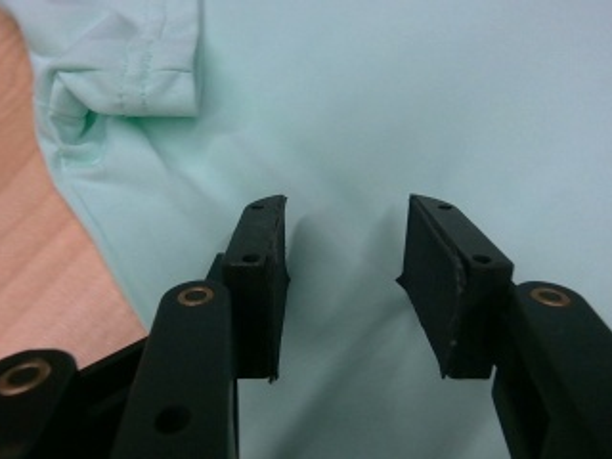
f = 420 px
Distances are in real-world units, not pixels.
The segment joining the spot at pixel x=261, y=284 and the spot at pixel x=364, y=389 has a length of 1.3 in.
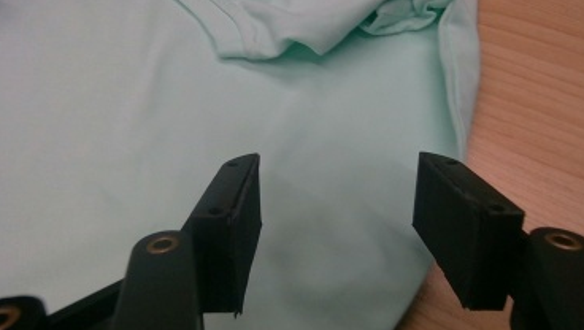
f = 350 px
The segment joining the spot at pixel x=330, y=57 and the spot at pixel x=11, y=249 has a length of 5.6 in.
